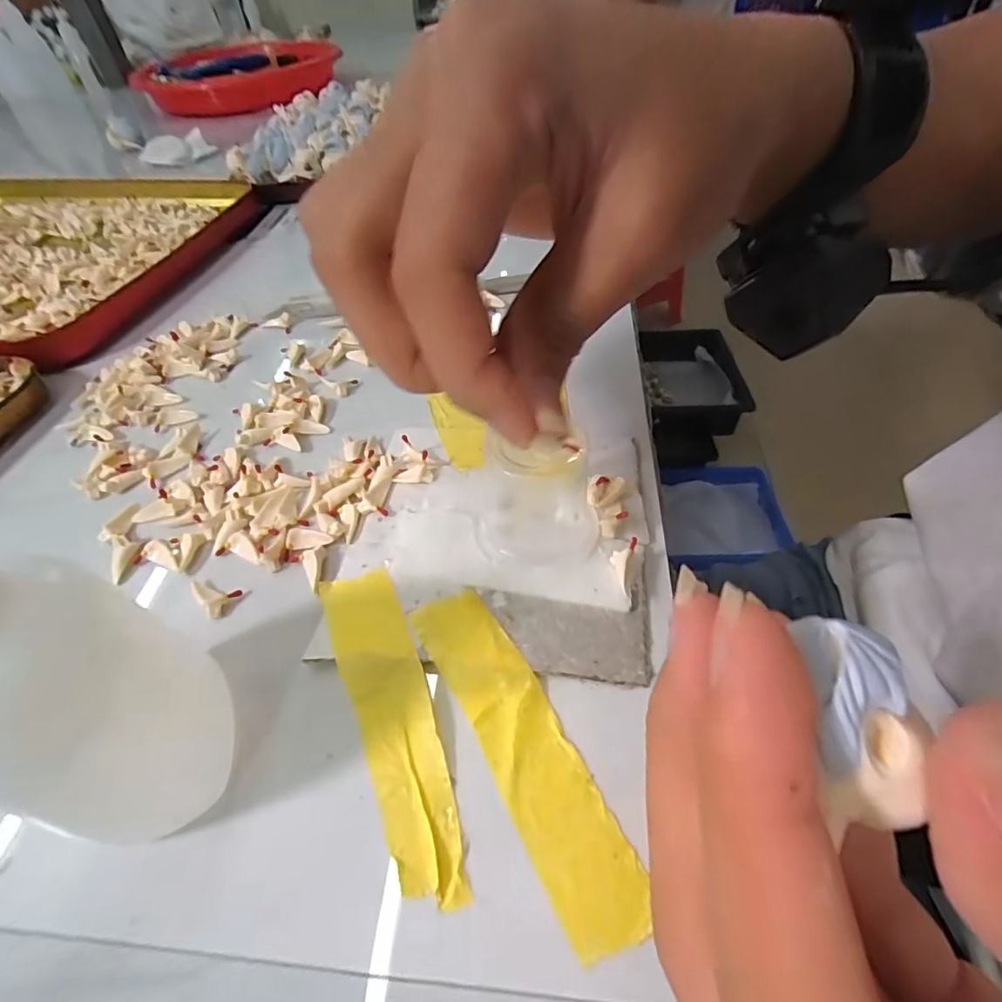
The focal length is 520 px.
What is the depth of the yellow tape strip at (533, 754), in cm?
12.4
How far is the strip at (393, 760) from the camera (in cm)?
13.0
